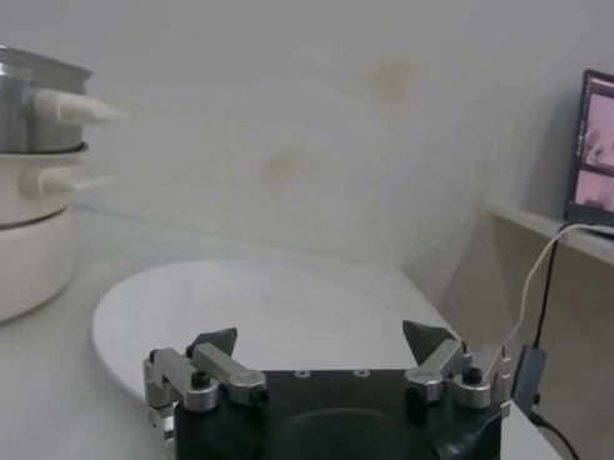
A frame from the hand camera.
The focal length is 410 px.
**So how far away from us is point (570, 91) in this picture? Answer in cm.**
I'd estimate 73.3 centimetres.

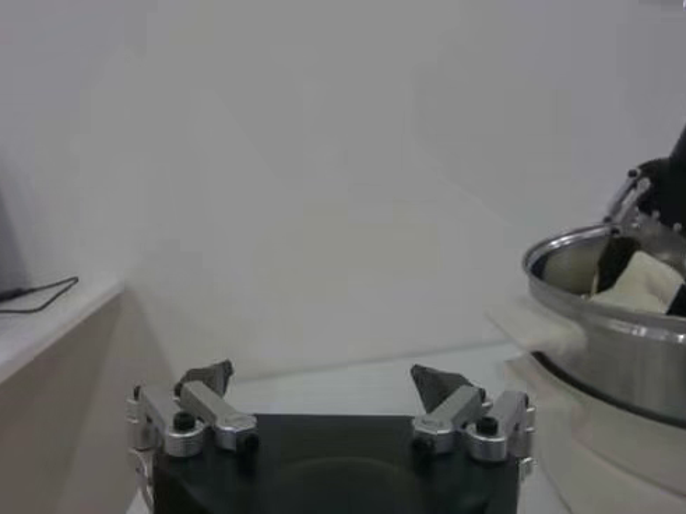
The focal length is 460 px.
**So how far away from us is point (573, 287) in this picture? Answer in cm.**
I'd estimate 49.2 centimetres.

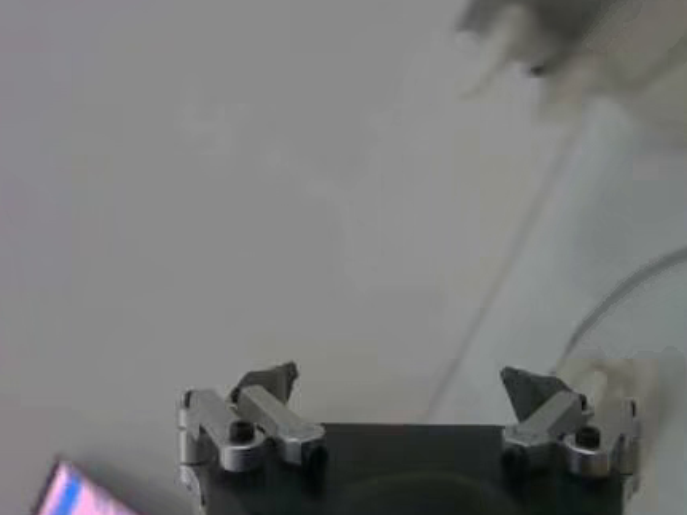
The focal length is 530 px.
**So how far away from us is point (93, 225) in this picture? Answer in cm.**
I'd estimate 71.8 centimetres.

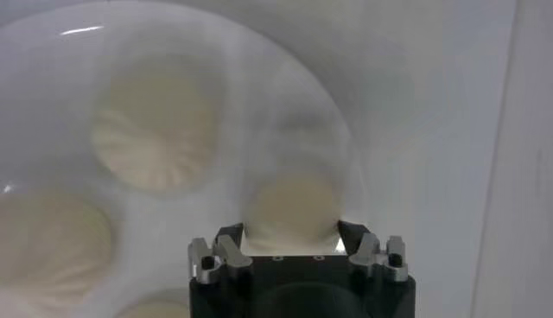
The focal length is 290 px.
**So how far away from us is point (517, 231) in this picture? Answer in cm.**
I'd estimate 31.0 centimetres.

